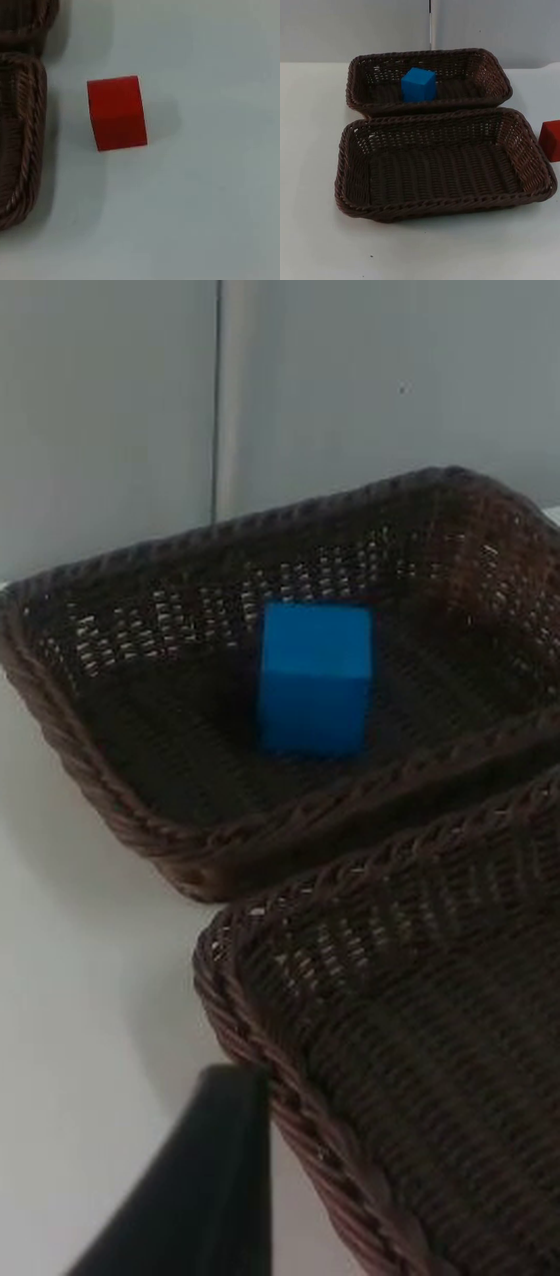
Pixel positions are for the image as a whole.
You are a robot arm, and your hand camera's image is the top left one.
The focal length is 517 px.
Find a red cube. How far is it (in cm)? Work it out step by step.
Location: (117, 112)
Endpoints: (112, 78), (121, 148)
Span in the image = sqrt((121 - 112)**2 + (148 - 78)**2) = 71 px
Real span ~ 6.7 cm
Depth = focal length * real span / span in the image = 517 * 6.7 / 71 = 48.8 cm
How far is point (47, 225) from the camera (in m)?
0.463
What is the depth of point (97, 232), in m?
0.456
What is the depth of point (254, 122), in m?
0.521
